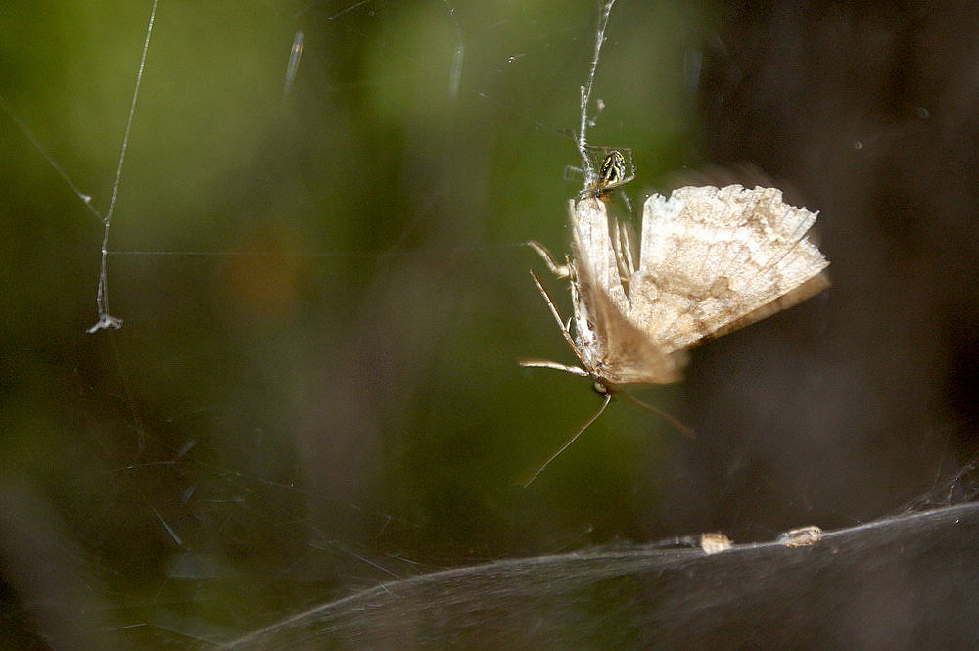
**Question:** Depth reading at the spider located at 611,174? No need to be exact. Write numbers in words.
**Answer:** six centimetres

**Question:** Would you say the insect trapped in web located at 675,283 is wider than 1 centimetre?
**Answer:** yes

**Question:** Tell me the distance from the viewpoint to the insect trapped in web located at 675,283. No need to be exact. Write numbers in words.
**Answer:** five centimetres

